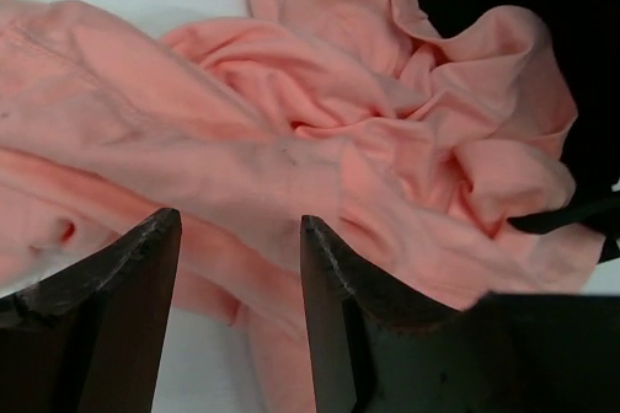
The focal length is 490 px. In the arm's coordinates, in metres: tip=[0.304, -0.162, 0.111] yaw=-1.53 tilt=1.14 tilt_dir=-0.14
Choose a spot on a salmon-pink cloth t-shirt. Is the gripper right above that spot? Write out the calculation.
Salmon-pink cloth t-shirt: pixel (30, 128)
Going straight down, the gripper lands at: (221, 228)
Gap right in the picture ~ -0.063 m
Gap up in the picture ~ 0.032 m
Picture right, in the arm's axes = (cos(yaw), sin(yaw)) = (cos(-1.53), sin(-1.53)) = (0.041, -0.999)
Picture up, in the arm's axes = (-sin(yaw), cos(yaw)) = (0.999, 0.041)
Move = gap right * picture right + gap up * picture up = -0.063 * (0.041, -0.999) + 0.032 * (0.999, 0.041) = (0.029, 0.064) m
New position = tip + move = (0.304, -0.162) + (0.029, 0.064) = (0.333, -0.098) m
Distance to move = sqrt(0.029**2 + 0.064**2) = 0.070 m
Lined up (within 0.02 m)? 0.070 >= 0.02, so no
